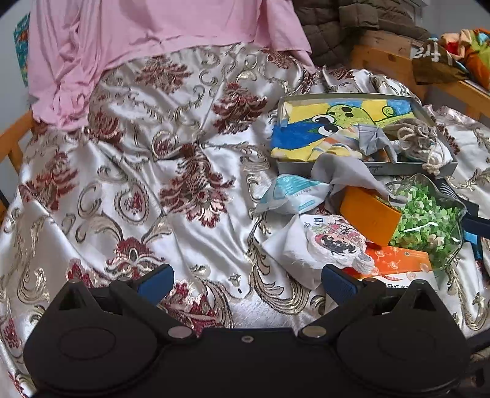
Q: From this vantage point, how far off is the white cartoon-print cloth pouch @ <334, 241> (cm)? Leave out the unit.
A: 20.4
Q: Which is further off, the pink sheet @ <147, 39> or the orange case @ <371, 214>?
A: pink sheet
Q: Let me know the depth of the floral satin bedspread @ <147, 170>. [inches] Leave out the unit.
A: 15.6
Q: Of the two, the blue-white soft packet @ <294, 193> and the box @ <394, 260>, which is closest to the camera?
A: box
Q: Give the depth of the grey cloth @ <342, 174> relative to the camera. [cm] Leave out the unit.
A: 24.9
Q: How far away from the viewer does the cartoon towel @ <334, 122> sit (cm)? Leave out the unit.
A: 45.3
